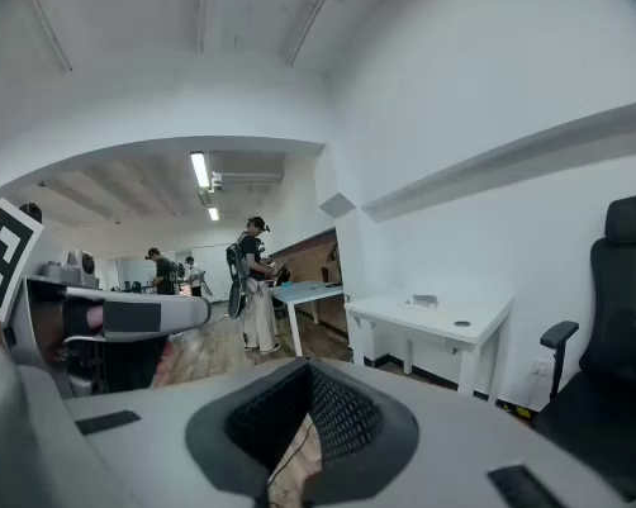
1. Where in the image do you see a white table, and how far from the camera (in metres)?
[418, 317], 0.79 m
